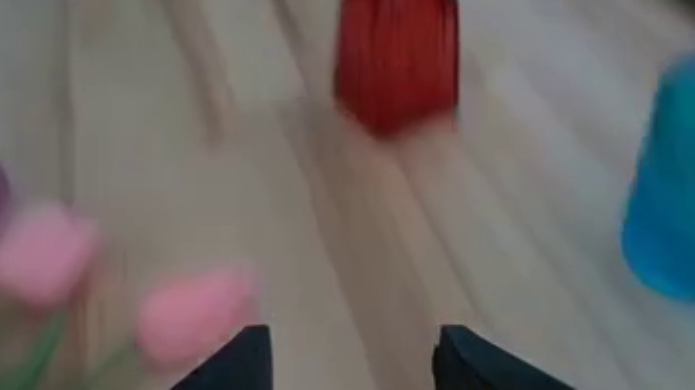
- Figure out whether the spot at (482, 12) or the spot at (260, 196) is nearer the camera.
- The spot at (260, 196)
- Along the viewing direction, how far away is the spot at (535, 343) in meters?
- 0.252 metres
- what is distance of the spot at (230, 260) to the camera
Give it in meters.
- 0.283 metres
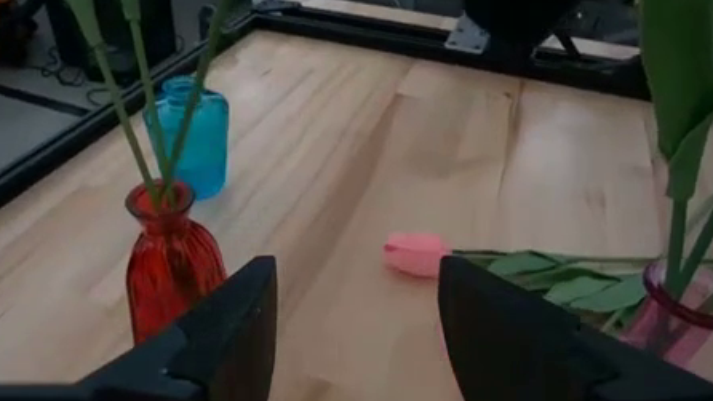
- Figure out whether the spot at (29, 43) or the spot at (259, 277) is nearer the camera.
- The spot at (259, 277)
- Along the viewing direction, how far away is the spot at (59, 328) in meters?
- 0.331 metres
- what is distance of the spot at (149, 321) to the camera
Give it in meters.
- 0.306 metres
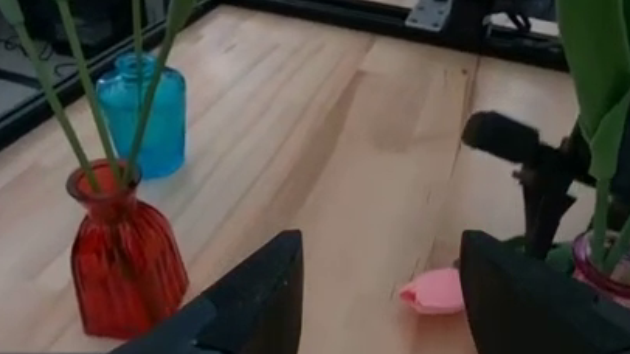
- Figure out whether the spot at (61, 142) or the spot at (101, 162) is nearer the camera.
- The spot at (101, 162)
- Along the viewing direction, how far away is the spot at (568, 27) in meters?
- 0.145 metres
- what is distance of the spot at (455, 24) to the camera
Give it in meters.
- 0.670 metres
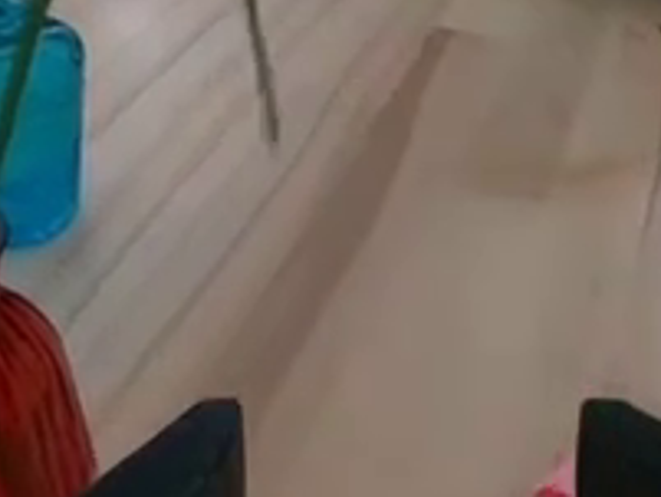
- Figure out whether the spot at (314, 70) or the spot at (320, 396) is nearer the camera.
- The spot at (320, 396)
- Along the viewing direction, how far away is the spot at (567, 390) in meters?
- 0.400 metres
- what is distance of the spot at (106, 139) to the camera
Give it in meters.
- 0.516 metres
